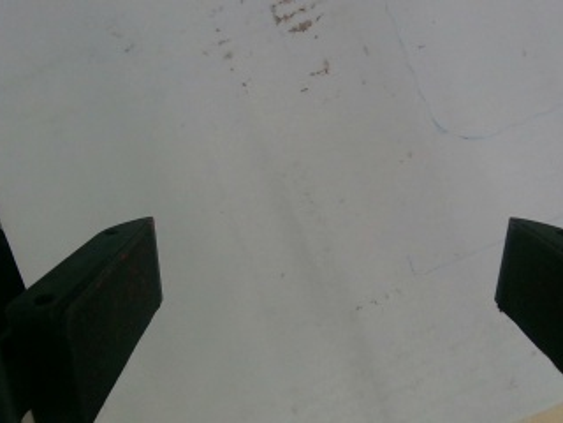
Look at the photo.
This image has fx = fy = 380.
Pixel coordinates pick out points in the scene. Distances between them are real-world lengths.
distance between the point at <335, 118> and the point at <108, 252> - 8.4 inches
the point at <16, 233> to the point at <196, 295> dist - 5.1 inches
Distance (the point at <347, 147>, the point at <333, 23>) - 3.4 inches
the point at <551, 34> camera distance - 10.6 inches
